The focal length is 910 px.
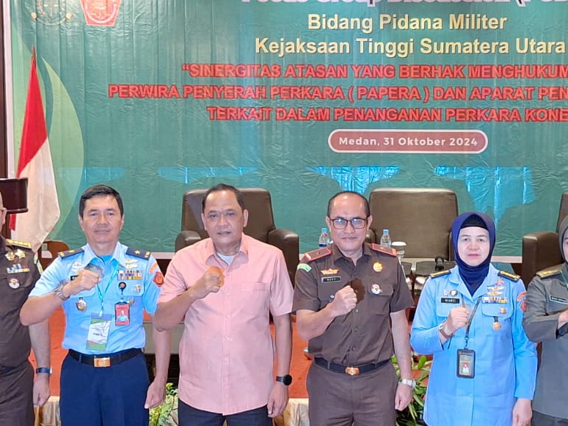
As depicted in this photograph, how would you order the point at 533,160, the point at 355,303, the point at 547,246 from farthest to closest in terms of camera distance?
the point at 533,160, the point at 547,246, the point at 355,303

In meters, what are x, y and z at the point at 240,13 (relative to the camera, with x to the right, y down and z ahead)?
(-0.36, -1.69, 7.84)

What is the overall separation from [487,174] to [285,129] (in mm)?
1768

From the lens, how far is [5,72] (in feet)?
27.3

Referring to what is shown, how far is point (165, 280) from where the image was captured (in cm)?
314

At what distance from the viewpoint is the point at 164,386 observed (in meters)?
3.16

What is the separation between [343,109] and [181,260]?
4875 mm

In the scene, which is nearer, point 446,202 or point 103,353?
point 103,353

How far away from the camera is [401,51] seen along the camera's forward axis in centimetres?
773

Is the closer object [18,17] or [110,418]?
[110,418]

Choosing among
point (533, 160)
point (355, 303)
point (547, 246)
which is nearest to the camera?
point (355, 303)

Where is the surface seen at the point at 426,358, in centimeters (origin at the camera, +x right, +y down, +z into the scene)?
(65, 66, 411)

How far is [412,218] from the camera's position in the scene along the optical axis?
279 inches

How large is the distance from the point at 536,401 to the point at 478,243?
550mm

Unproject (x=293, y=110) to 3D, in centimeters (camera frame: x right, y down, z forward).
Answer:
(8, -88, 785)

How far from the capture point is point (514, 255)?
7.66 m

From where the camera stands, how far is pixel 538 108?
298 inches

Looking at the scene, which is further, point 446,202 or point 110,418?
point 446,202

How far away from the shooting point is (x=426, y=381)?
12.8 feet

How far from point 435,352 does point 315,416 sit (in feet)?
1.53

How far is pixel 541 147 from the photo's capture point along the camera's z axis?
298 inches

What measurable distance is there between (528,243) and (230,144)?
280 centimetres

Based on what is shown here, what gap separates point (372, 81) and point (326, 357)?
16.5ft
